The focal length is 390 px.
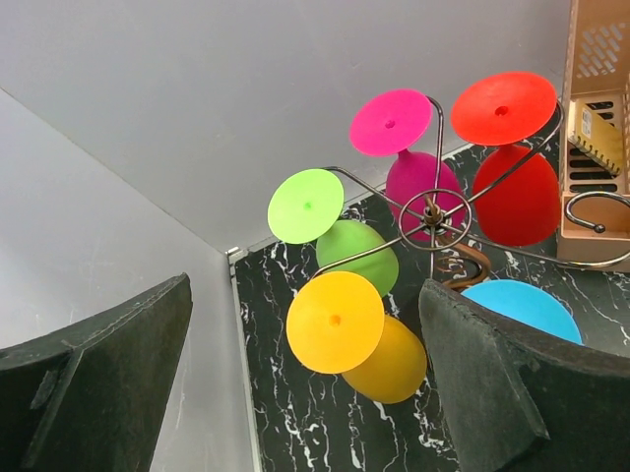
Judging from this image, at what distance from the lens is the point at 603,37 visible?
554mm

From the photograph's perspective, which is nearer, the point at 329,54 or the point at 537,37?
the point at 329,54

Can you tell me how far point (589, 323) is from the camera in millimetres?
494

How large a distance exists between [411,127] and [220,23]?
325 mm

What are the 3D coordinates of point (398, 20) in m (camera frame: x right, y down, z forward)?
(0.129, -0.312, 0.546)

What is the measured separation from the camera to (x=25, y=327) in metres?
0.389

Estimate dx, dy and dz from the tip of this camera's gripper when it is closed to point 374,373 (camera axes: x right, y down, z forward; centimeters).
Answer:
(5.8, 9.5, 17.6)

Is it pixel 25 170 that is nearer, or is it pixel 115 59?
pixel 25 170

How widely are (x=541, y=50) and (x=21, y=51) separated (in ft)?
2.471

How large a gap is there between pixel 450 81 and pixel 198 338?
60.0 cm

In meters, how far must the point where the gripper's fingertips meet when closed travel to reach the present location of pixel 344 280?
0.143

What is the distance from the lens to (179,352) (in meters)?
0.137

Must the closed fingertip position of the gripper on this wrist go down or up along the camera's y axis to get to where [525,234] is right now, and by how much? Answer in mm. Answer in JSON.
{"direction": "up", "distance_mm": 23}

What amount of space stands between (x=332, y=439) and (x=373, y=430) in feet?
0.210

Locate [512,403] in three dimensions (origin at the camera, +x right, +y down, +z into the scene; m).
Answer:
(0.043, 0.035, 0.080)

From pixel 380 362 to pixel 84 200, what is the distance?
463mm

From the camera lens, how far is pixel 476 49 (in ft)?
1.968

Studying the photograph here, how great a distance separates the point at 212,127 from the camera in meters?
0.613

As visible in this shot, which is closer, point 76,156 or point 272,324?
point 76,156

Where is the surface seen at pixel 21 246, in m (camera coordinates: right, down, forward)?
(-0.317, 0.009, 0.421)

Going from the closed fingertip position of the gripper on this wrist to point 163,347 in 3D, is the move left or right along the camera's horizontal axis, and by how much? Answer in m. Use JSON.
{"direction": "left", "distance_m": 0.043}

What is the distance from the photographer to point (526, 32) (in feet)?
1.948

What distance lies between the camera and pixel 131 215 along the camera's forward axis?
0.621 m

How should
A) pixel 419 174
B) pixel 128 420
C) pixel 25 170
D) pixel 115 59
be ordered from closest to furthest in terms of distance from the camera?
pixel 128 420 → pixel 419 174 → pixel 25 170 → pixel 115 59

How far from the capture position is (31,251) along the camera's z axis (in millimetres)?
432

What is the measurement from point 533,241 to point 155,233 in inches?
22.10

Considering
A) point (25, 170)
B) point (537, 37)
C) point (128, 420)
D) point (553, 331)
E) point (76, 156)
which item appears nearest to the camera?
point (128, 420)
